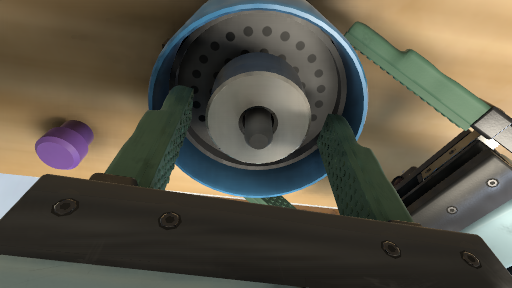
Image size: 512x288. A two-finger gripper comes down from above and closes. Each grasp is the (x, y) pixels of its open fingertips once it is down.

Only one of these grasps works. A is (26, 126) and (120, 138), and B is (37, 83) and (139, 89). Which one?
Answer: A

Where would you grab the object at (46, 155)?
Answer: [[43, 114], [103, 155]]

